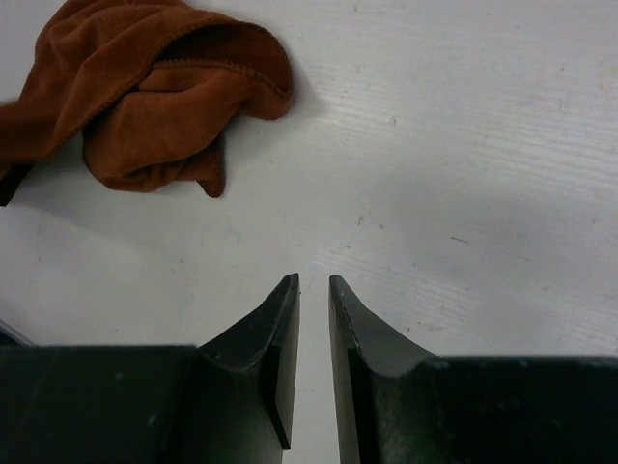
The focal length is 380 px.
Operator: Give me the range from the camera to the point at [233, 88]. Measure in inches. Number only.
Robot: 9.1
Operator: Checking: how far is the point at [292, 61] from my camera right now in inches? Number only.
Robot: 10.3
Operator: The point at [547, 153] is how far from the camera in inches? Number only.
Robot: 7.8
Operator: For the point at [14, 200] and the point at [426, 72], whose distance to the camera is larger?
Robot: point at [14, 200]
